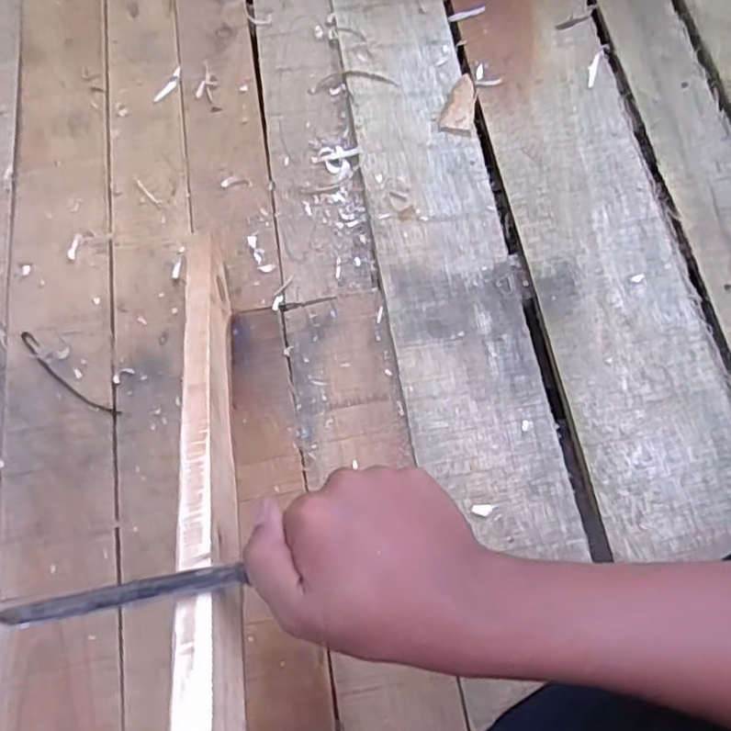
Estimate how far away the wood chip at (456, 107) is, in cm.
65.0
